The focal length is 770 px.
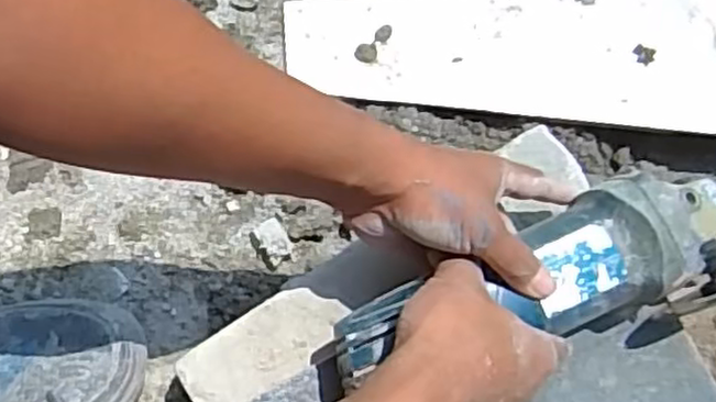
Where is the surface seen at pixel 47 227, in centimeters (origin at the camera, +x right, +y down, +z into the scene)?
(-22.6, 2.0, 55.0)

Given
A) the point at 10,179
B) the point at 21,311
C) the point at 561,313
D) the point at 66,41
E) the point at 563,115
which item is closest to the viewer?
the point at 66,41

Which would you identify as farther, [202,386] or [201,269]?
[201,269]

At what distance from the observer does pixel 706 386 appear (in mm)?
520

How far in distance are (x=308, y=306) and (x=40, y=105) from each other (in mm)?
264

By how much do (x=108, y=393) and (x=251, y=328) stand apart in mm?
104

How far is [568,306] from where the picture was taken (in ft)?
1.45

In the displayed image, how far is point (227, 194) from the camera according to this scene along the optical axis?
581 millimetres

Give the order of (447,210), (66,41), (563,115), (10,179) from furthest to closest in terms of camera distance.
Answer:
(563,115)
(10,179)
(447,210)
(66,41)

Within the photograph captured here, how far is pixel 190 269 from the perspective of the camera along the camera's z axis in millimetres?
563

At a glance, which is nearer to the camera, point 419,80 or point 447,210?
point 447,210

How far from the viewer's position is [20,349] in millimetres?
482

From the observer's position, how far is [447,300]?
0.39 m

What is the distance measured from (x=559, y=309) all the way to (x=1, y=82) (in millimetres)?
315

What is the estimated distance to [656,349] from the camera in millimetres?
517

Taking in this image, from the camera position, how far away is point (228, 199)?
1.901 feet

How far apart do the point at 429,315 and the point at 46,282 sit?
299 millimetres

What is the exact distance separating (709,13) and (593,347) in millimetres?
304

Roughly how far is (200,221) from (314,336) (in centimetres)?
14.2

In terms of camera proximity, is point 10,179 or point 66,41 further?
point 10,179

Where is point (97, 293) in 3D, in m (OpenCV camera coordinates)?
(-0.184, 0.066, 0.536)

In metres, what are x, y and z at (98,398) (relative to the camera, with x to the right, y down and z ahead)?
(-0.167, 0.127, 0.492)

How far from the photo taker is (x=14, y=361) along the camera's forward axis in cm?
47.9
